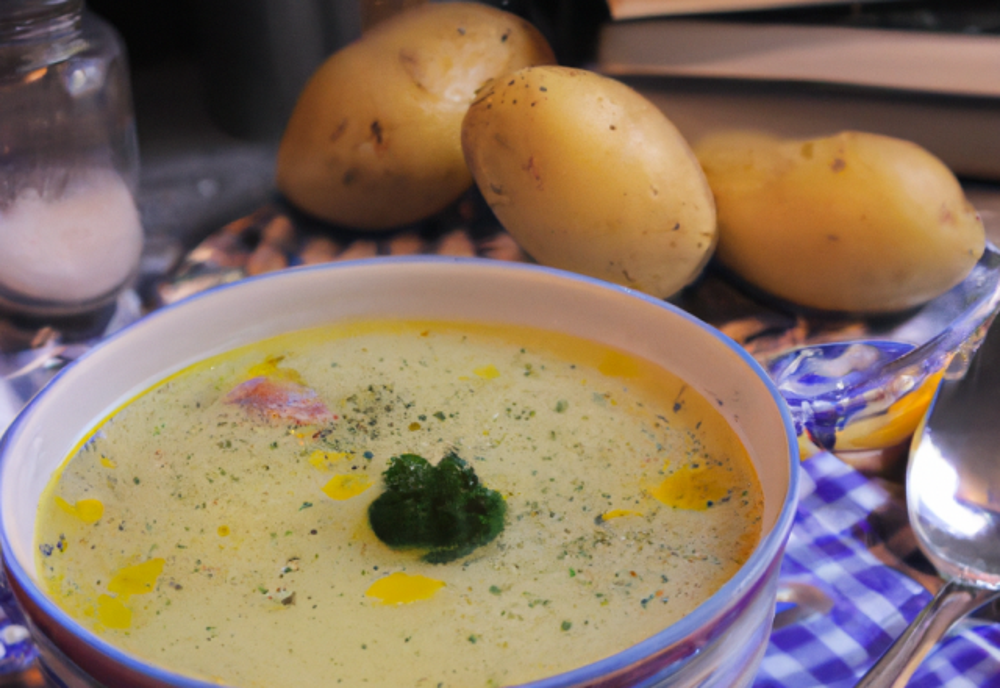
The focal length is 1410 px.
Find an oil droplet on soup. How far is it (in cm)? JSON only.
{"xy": [403, 588], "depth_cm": 24.6}
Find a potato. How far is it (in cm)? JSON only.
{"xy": [839, 219], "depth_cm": 39.6}
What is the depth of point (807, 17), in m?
0.46
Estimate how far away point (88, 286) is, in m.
0.42
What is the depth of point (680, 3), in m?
0.45
